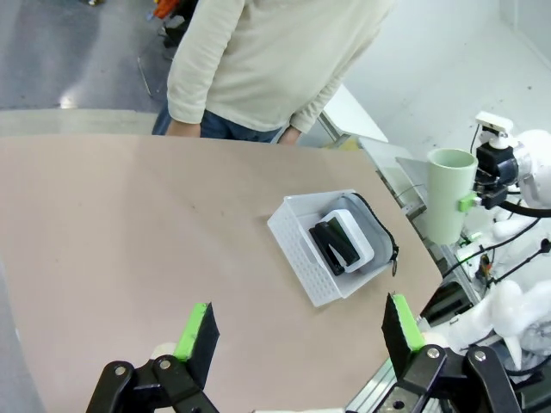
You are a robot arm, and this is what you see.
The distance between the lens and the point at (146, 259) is 0.41 m.
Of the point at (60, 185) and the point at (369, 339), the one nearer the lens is the point at (60, 185).
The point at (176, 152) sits 0.57 m from the camera.
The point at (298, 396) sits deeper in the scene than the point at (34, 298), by 0.14 m.
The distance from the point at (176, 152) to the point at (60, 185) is 0.24 m.
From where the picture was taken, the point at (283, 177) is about 0.75 m away.
